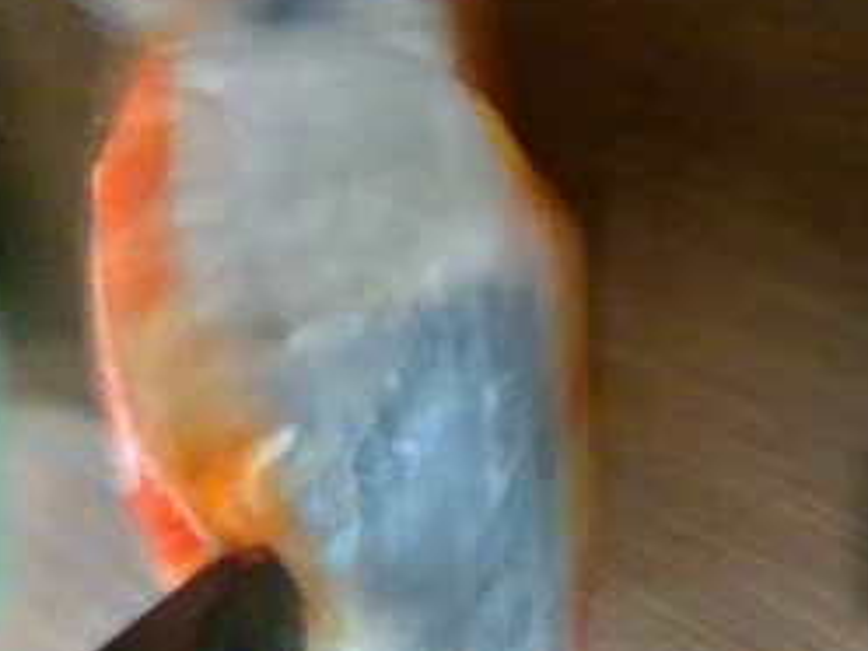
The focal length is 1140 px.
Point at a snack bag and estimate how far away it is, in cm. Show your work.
Location: (334, 281)
Opposite edges: (109, 415), (577, 393)
Size in the image = sqrt((577 - 109)^2 + (415 - 393)^2) = 469 px
Actual size ≈ 4.0 cm
Depth = focal length * actual size / size in the image = 1140 * 4.0 / 469 = 9.7 cm
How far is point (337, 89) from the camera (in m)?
0.090
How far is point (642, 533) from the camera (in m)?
0.111
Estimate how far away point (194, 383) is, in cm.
9.3
